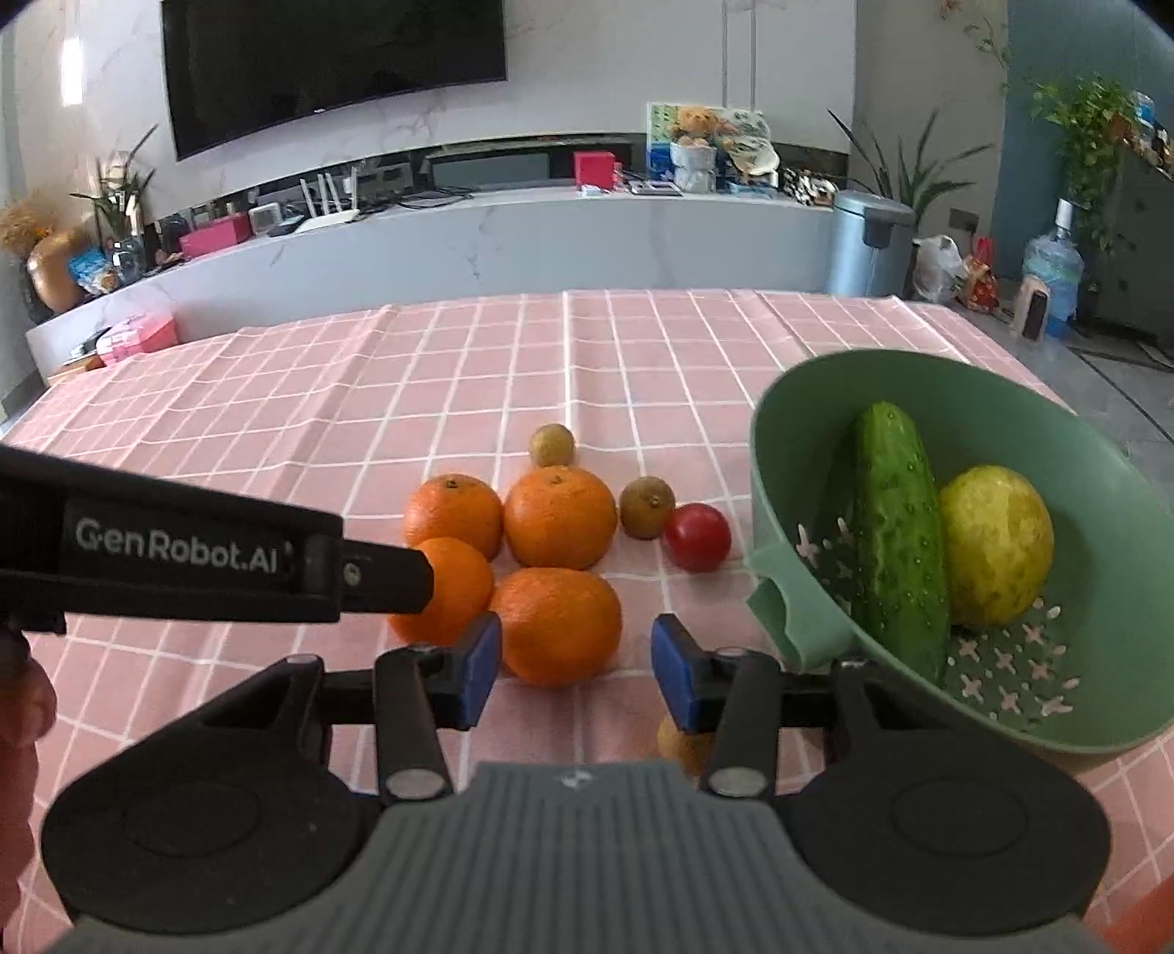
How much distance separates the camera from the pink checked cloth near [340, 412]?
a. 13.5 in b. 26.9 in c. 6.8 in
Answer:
a.
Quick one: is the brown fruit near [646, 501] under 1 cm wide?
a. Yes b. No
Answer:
b.
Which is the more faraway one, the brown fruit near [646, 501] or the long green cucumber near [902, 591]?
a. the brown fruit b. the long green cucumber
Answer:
a.
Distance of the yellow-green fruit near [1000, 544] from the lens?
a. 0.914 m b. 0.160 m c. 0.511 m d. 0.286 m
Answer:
b.
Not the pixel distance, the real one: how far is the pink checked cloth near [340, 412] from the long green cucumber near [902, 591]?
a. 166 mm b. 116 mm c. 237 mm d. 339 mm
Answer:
d.
